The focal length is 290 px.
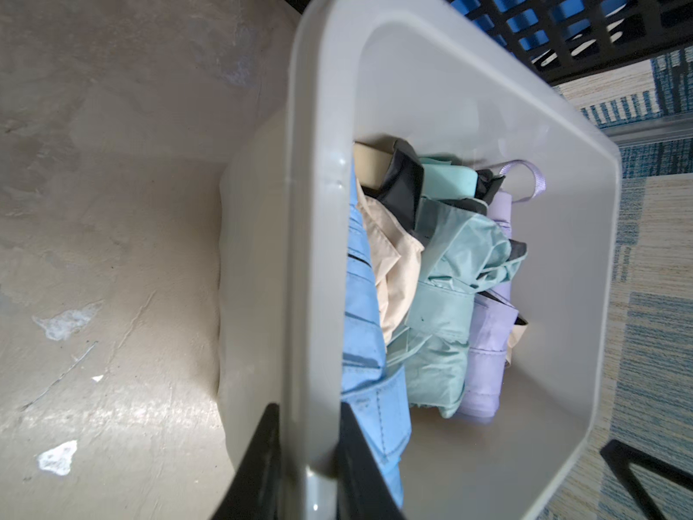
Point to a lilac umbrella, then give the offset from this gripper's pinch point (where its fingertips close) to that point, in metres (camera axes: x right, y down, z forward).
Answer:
(489,352), offset (0.120, 0.018, 0.146)

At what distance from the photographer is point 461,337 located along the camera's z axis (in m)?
0.208

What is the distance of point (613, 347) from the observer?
2.024 feet

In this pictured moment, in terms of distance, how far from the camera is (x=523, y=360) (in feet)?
0.998

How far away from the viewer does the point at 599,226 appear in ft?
0.871

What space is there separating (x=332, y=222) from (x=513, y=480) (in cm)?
22.9

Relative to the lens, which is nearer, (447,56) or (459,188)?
(447,56)

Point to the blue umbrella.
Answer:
(361, 315)

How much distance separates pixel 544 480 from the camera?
0.214m

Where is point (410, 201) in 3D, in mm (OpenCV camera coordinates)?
(41, -37, 200)

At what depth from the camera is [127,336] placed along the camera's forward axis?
0.513 ft

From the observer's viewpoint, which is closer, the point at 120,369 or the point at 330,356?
the point at 330,356

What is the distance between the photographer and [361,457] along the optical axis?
0.071m

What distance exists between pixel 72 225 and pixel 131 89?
0.078m

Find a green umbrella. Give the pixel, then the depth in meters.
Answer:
(443, 315), 0.203 meters

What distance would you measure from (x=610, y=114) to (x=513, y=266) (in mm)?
606

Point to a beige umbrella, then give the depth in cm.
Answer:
(393, 269), 18.2 cm

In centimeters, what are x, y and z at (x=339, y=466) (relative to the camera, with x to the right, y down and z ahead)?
(-0.2, 5.0, 7.6)

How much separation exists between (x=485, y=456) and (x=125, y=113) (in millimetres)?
312

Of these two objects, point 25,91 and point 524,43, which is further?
point 524,43

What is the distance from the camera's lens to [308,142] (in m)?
0.070

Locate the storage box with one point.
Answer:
[469, 89]
